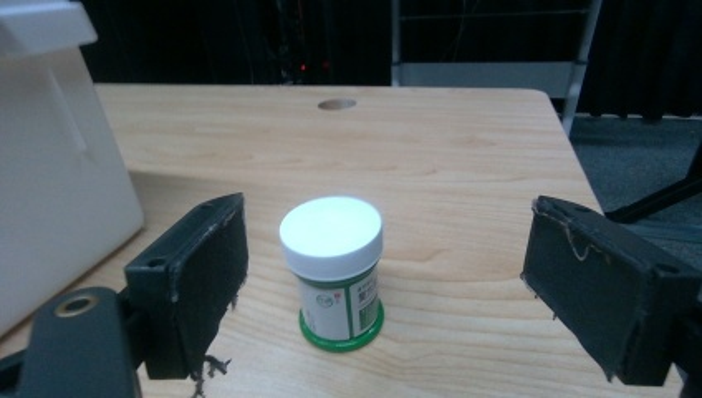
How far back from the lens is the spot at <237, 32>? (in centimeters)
168.3 centimeters
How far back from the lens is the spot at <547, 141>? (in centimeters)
32.5 centimeters
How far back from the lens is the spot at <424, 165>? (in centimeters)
30.0 centimeters
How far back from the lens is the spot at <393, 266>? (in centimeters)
19.9 centimeters
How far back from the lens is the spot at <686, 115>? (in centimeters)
171.2 centimeters
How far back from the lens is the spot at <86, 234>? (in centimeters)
20.3 centimeters
